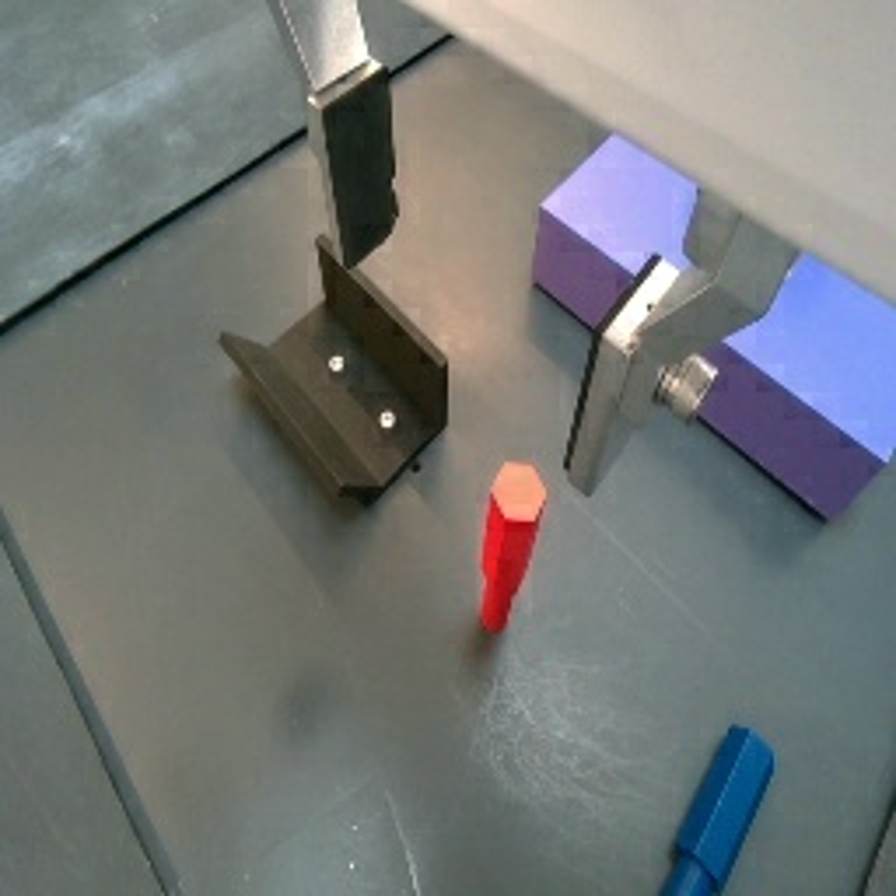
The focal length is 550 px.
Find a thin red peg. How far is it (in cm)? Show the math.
Pixel: (512, 551)
Edge pixels: (483, 542), (531, 552)
Span in the image = √((531 - 483)² + (552 - 542)²) = 49 px
Real span ≈ 2.2 cm
Distance = focal length × real span / span in the image = 550 × 2.2 / 49 = 24.7 cm
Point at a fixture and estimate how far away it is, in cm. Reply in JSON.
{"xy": [341, 379], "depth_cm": 36.6}
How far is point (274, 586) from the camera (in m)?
0.310
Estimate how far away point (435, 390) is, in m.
0.334
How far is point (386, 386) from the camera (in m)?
0.364
